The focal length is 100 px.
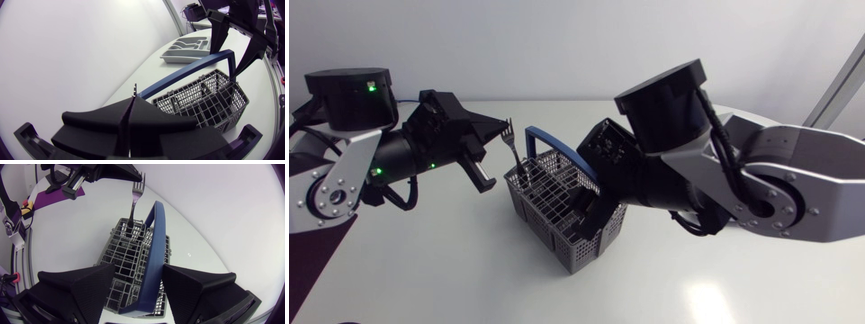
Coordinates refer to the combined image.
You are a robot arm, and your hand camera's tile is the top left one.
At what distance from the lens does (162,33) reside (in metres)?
1.073

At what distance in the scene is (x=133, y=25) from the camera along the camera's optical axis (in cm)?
81.8

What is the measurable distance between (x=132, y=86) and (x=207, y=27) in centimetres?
104.8

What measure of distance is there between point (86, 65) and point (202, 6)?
1.331 m

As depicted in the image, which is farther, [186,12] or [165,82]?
[186,12]

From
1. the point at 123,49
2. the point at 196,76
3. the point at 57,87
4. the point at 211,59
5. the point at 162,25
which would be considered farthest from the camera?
the point at 162,25

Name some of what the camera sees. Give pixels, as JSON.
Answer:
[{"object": "grey moulded plastic drawer organizer", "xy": [175, 56]}]

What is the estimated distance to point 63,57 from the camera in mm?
480

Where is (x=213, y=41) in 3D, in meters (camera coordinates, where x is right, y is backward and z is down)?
(0.130, -0.135, -0.054)

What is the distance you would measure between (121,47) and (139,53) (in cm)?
18.7

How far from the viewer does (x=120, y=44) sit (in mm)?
741

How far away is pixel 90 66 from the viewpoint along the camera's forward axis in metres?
0.601

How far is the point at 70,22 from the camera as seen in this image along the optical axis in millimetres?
486

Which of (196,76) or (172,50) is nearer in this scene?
(196,76)

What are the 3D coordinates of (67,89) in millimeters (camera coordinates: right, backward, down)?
(-433, -496, 104)

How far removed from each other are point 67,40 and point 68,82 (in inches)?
10.17

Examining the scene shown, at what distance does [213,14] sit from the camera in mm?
127

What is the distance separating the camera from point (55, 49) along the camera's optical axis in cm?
44.2
